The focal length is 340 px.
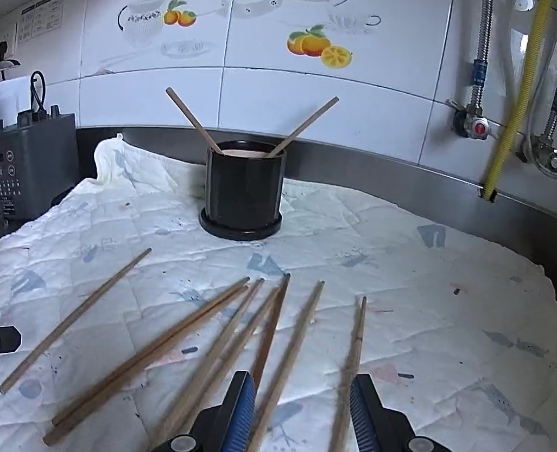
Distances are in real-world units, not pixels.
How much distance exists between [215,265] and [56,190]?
36.9 cm

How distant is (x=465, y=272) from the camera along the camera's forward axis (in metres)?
0.41

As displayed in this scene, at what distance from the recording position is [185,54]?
0.51 meters

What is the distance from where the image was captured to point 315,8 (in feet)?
1.44

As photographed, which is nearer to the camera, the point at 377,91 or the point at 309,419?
the point at 309,419

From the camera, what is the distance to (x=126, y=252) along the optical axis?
1.253ft

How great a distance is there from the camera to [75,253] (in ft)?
1.21

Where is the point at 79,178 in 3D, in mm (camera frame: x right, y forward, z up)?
(-385, 564, 110)

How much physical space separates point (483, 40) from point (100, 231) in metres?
0.60

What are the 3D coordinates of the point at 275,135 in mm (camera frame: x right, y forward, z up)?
(-6, 530, 148)

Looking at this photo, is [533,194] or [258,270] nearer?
[258,270]

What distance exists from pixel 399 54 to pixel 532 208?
0.33 meters

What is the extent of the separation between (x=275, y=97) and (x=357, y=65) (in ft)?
0.45

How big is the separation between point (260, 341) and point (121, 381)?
0.12m

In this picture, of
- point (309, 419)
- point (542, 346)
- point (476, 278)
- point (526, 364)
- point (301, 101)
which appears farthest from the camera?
point (301, 101)

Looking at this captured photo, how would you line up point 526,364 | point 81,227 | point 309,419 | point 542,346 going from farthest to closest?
1. point 81,227
2. point 542,346
3. point 526,364
4. point 309,419

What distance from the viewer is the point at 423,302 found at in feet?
1.14

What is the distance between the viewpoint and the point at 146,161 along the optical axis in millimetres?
564

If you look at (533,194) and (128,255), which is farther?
(533,194)

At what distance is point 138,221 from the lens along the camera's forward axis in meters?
0.46

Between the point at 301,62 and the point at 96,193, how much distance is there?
41.4 centimetres

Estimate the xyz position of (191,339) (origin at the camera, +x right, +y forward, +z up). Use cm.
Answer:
(-7.5, 26.5, -9.4)

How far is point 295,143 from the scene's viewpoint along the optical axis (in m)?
0.51
